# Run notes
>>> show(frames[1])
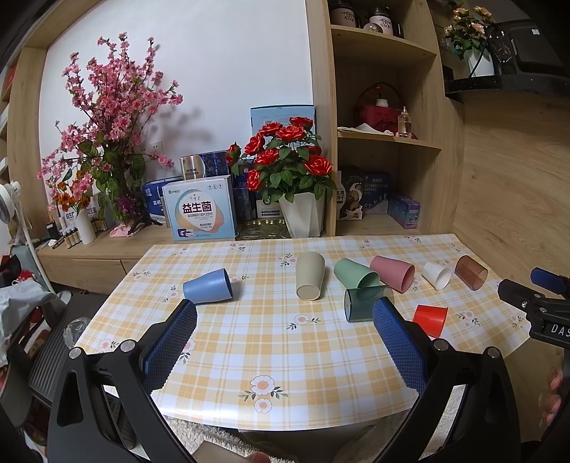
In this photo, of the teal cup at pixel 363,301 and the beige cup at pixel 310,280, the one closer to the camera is the teal cup.
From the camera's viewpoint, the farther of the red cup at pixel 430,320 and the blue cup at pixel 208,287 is the blue cup.
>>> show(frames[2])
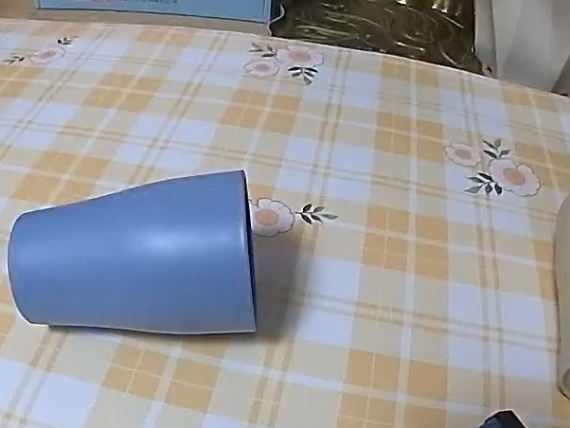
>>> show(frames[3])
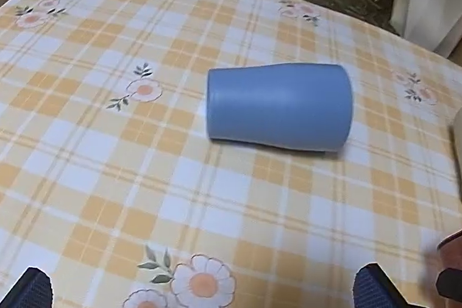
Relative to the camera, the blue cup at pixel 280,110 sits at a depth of 26.2 cm.
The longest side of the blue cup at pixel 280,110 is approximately 10.8 cm.
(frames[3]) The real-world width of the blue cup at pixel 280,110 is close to 6.5 cm.
